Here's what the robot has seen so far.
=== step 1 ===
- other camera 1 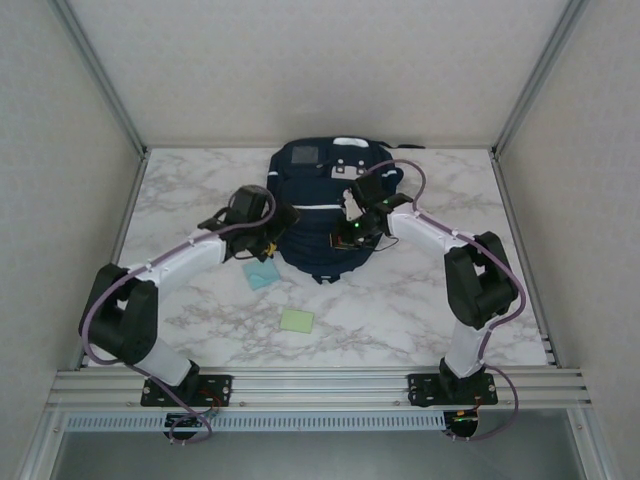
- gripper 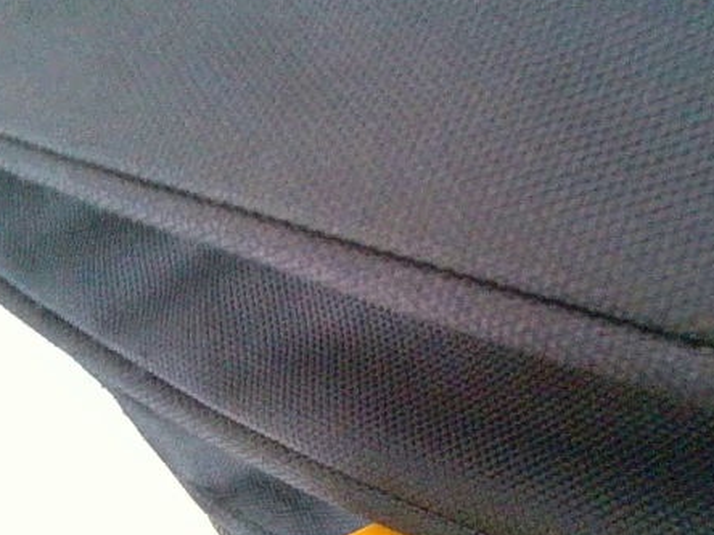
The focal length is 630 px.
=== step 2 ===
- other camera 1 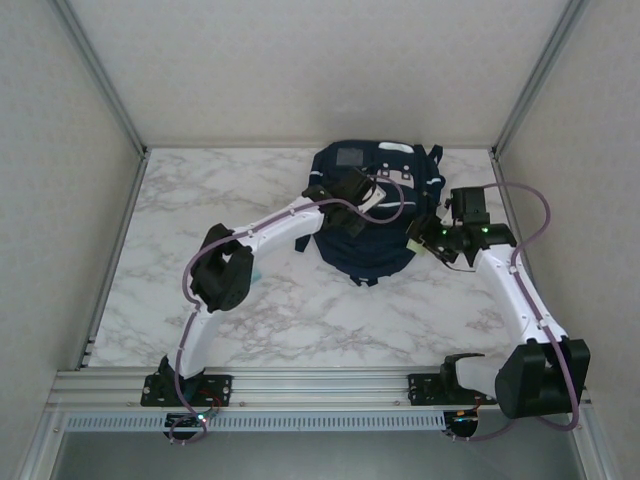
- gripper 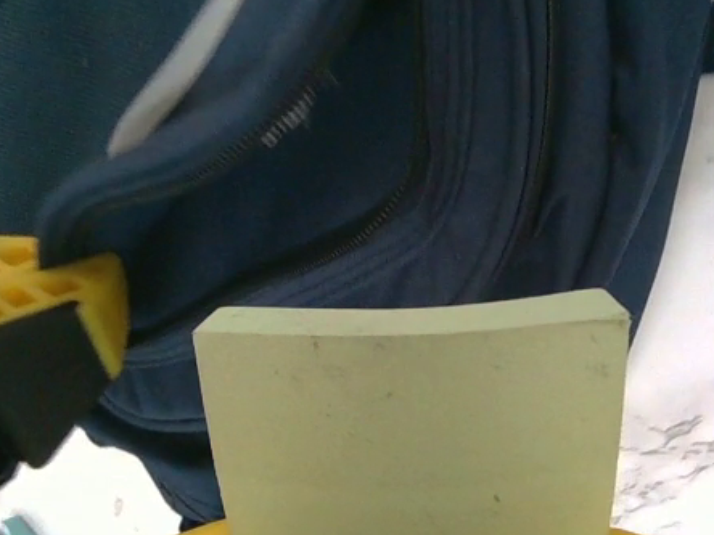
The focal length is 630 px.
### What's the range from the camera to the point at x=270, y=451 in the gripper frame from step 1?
8.4 cm

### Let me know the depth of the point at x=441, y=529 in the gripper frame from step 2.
7.6 cm

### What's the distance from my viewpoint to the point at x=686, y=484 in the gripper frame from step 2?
20.8 cm

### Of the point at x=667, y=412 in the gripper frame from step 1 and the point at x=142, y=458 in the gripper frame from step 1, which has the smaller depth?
the point at x=667, y=412 in the gripper frame from step 1

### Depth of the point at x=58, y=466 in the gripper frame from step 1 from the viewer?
31.6 cm

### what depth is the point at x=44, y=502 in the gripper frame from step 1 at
33.0 cm

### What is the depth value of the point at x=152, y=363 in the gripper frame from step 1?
9.8 cm

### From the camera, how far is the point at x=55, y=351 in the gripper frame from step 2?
16.3 cm

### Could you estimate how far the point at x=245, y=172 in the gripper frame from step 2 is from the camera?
21.0 cm

